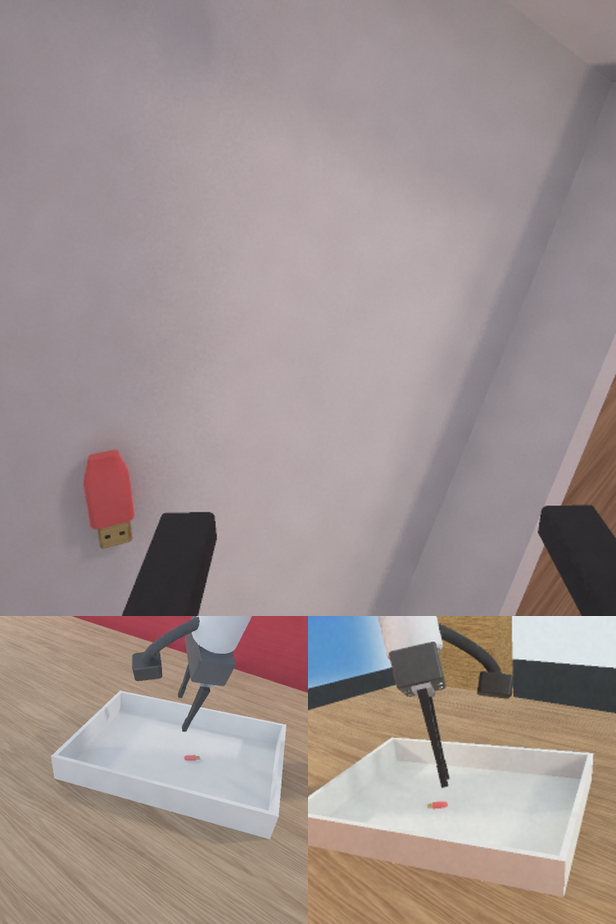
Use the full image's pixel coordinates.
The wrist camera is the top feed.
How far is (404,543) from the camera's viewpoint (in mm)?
179

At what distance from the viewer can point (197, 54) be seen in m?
0.129

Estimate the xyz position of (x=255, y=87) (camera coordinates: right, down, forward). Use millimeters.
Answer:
(-13, -57, 135)

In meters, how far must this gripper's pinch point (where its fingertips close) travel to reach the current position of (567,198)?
0.131

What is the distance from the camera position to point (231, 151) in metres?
0.136

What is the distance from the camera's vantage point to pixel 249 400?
5.91 inches

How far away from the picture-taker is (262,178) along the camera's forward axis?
140 mm

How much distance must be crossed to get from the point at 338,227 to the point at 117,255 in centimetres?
6.0

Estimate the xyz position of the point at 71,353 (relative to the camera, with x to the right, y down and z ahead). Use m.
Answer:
(-0.059, 0.011, 0.132)

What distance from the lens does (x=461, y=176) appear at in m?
0.160

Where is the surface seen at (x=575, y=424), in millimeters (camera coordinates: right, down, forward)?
(76, 33, 145)

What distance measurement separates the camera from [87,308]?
0.132 metres

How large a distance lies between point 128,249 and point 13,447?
5.7 cm

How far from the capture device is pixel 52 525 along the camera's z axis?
139 millimetres

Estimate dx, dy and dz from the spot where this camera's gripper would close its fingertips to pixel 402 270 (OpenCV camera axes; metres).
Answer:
(0.016, -0.053, 0.059)

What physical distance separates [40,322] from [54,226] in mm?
24

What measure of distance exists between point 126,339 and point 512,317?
0.407 ft

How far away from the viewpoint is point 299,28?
0.136m

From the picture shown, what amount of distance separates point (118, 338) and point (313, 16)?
0.320ft

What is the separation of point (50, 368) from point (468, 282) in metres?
0.123
